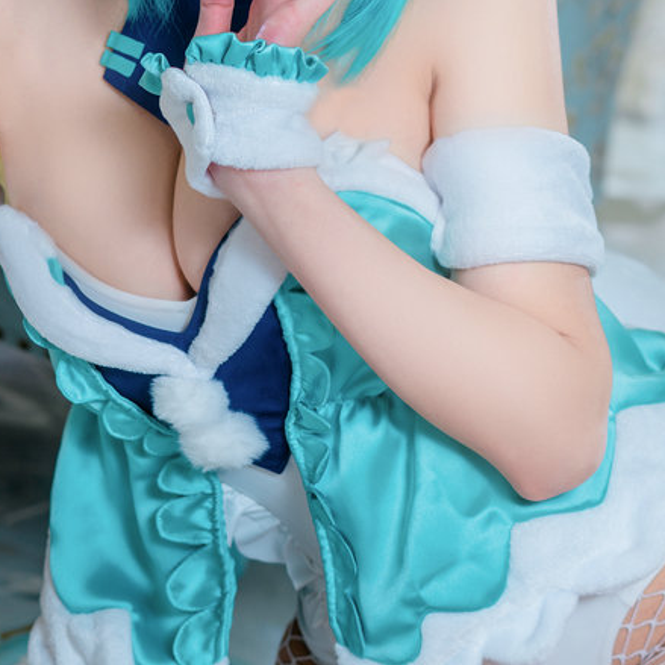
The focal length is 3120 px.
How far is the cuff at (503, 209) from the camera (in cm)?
169.0
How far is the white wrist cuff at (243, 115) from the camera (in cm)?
159.0
